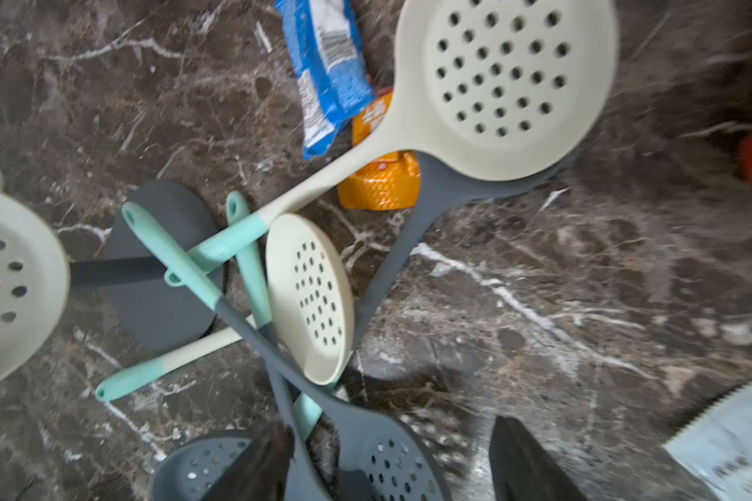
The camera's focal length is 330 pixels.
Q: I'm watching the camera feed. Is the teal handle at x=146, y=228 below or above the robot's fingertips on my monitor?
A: above
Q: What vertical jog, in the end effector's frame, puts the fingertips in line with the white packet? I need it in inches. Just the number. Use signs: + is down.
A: 2.5
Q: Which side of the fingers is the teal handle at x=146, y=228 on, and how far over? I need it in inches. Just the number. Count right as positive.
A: -7.0
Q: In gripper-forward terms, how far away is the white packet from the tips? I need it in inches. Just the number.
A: 1.6
